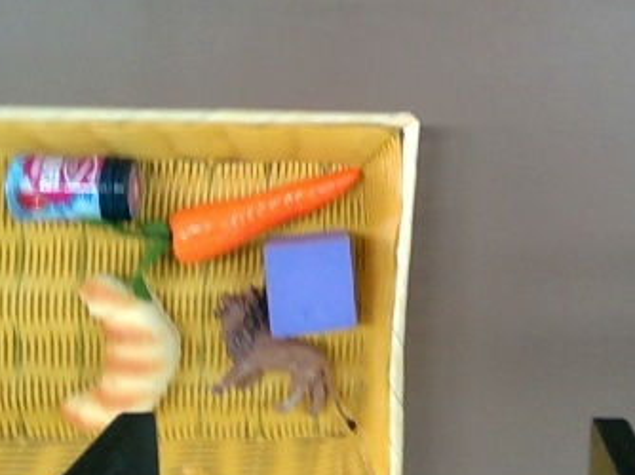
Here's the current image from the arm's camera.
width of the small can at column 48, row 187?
0.041 meters
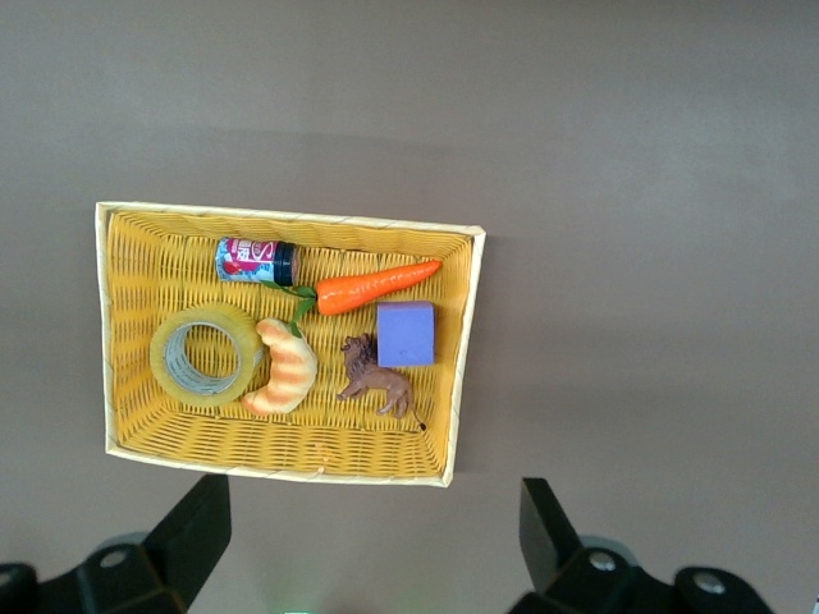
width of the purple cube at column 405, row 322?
0.058 meters
